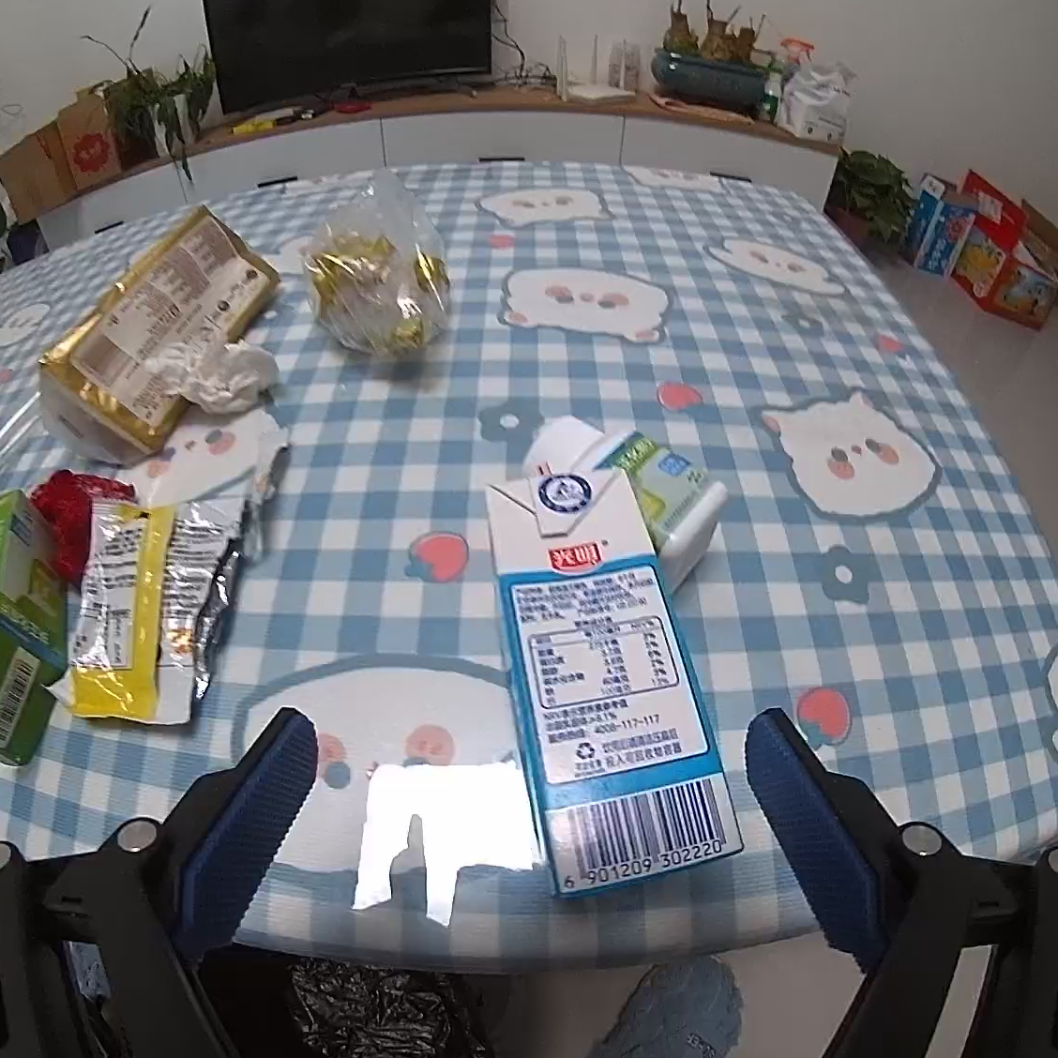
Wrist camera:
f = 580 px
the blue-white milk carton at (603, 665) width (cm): 4.1
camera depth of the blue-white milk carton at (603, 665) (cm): 13.0
